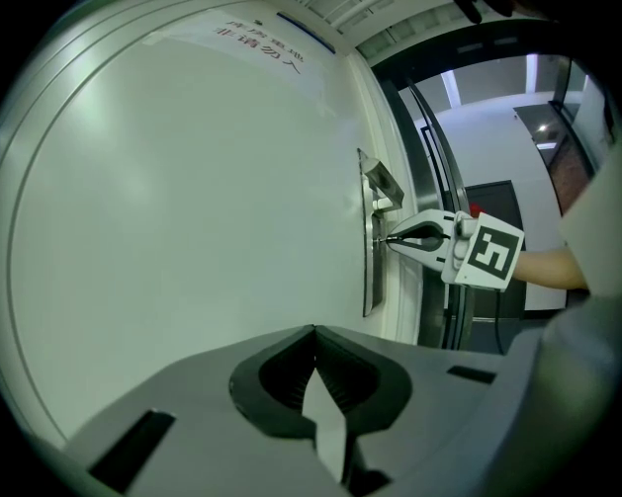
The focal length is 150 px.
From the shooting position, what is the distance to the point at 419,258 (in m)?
0.205

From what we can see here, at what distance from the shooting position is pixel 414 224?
0.216 metres

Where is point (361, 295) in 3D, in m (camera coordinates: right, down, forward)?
(0.084, 0.080, 0.236)

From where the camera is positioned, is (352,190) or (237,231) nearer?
(237,231)

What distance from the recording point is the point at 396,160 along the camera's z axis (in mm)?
338

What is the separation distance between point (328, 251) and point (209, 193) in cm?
14.8

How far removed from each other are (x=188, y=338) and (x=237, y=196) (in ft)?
0.417

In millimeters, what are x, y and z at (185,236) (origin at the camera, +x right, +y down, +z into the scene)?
(-97, -9, 96)

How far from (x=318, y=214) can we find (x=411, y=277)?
0.918 ft

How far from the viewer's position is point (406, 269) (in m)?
0.302

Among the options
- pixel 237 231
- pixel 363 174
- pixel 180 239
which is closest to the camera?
pixel 180 239

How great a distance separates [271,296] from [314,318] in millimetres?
65

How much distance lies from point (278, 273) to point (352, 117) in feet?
1.330

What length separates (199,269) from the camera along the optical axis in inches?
3.97

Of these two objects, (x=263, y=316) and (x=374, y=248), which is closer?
(x=263, y=316)

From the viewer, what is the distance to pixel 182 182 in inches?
3.69

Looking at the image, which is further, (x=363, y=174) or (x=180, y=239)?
(x=363, y=174)

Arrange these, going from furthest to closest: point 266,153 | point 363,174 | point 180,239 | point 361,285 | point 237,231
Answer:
1. point 363,174
2. point 361,285
3. point 266,153
4. point 237,231
5. point 180,239

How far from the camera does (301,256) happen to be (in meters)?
0.165

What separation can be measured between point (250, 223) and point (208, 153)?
77 mm

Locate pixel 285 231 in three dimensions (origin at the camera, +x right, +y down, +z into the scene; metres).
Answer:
(-0.027, -0.018, 0.154)

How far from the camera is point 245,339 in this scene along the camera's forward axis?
4.60 inches

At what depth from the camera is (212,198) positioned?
0.110 m
